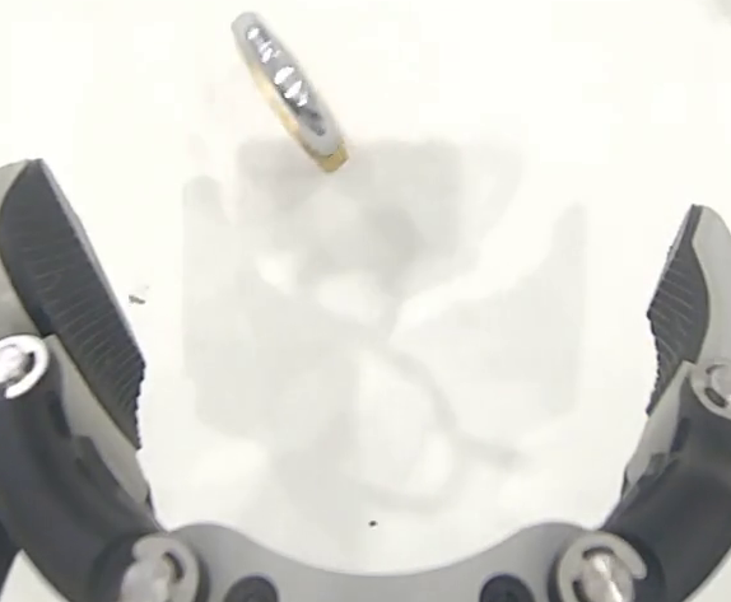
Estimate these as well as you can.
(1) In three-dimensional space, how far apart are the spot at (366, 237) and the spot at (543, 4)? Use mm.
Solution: 93 mm
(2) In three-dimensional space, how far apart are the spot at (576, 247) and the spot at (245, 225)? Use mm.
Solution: 106 mm
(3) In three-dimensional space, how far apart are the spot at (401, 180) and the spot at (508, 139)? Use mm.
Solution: 37 mm
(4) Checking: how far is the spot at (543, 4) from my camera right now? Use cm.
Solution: 17.6 cm
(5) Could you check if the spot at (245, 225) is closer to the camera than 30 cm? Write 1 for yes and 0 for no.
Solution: 1
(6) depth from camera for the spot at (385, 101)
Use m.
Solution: 0.180 m
